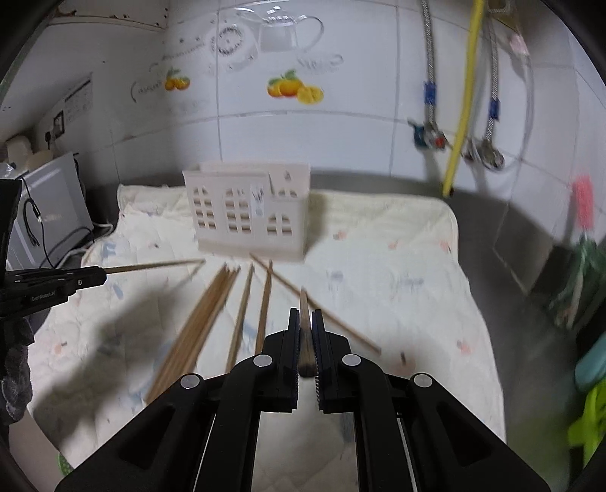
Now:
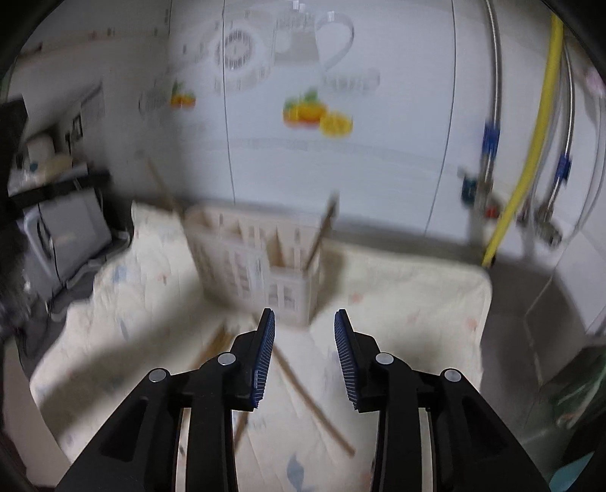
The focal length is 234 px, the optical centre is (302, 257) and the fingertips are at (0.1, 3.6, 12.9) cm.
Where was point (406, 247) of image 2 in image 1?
[376, 187]
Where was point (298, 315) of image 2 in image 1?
[295, 240]
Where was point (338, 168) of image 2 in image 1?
[313, 128]
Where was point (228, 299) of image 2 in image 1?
[227, 244]
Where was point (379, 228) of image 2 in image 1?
[351, 173]
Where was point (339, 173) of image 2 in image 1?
[314, 132]
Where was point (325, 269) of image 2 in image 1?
[310, 213]
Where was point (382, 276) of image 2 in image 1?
[360, 214]
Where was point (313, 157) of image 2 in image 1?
[292, 121]
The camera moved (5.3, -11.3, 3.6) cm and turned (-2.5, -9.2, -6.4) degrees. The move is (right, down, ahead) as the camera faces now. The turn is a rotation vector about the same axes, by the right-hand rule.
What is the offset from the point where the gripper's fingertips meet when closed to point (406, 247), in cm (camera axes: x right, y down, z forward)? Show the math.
Same point in image 1: (376, 187)
Lens distortion: too large to triangulate
Estimated depth ~ 33.1 cm
Right of the camera ~ 15.9 cm
Down from the camera ~ -1.6 cm
Offset = (right, down, depth) - fingertips = (15.9, -1.6, 33.1) - (0.1, 3.6, 12.9) = (15.8, -5.2, 20.2) cm
Between the fingers? no
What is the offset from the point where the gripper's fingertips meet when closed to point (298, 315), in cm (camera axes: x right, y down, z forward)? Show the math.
Same point in image 1: (295, 240)
Lens distortion: small
Corrected for the turn = (295, 240) rotated by (2.5, 9.2, 6.4) degrees = (335, 231)
Shift in y = 231 - 315 = -84 px
Pixels from centre = 231 - 257 = -26 px
Depth = (focal length * move down - pixels from centre * move ahead) / shift = (234 * (-11.3) - (-26) * 3.6) / (-84) = (-2644.2 - (-93.6)) / (-84) = -2550.6 / (-84) = 30.4 cm
Right of the camera = (x - centre x) * depth / focal length = (298 - 302) * 30.4 / 234 = -0.5 cm
Down from the camera = (y - centre y) * depth / focal length = (315 - 257) * 30.4 / 234 = 7.5 cm
Offset = (right, down, depth) - fingertips = (-0.5, 7.5, 30.4) - (0.1, 3.6, 12.9) = (-0.6, 3.9, 17.5) cm
Between the fingers? no
